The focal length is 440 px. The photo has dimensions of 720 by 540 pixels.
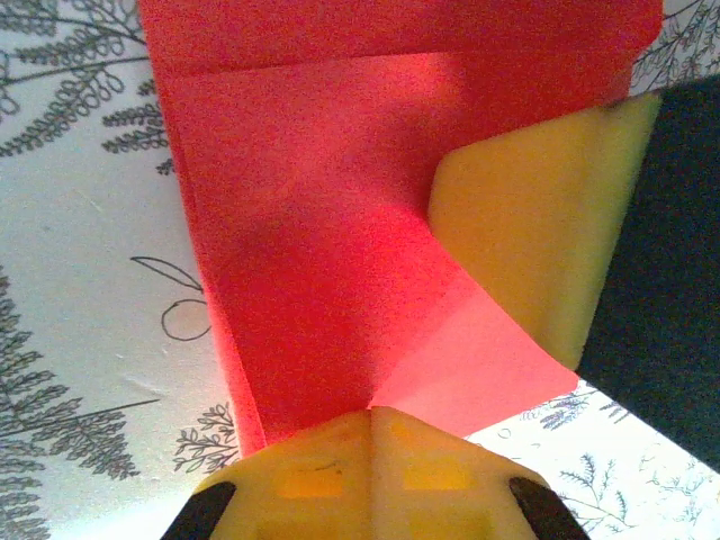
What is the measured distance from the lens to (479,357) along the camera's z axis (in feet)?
0.354

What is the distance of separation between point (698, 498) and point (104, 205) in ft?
0.924

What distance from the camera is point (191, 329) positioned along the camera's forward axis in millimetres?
75

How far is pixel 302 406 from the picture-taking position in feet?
0.300

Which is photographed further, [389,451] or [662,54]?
[662,54]

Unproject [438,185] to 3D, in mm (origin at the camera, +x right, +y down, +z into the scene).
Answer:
(14, -16, 81)

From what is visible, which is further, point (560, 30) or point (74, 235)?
point (560, 30)

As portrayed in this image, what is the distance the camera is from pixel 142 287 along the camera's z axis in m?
0.070

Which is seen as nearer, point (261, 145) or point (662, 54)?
point (261, 145)

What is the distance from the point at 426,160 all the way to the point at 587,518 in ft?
0.542

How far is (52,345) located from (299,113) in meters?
0.053

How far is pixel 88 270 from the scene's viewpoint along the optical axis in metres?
0.065

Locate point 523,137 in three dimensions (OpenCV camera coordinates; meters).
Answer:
(0.023, -0.019, 0.062)

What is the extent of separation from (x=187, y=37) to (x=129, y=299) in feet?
0.132

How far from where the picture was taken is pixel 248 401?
0.280 ft

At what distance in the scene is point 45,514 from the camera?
0.249 feet

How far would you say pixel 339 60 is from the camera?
0.069m
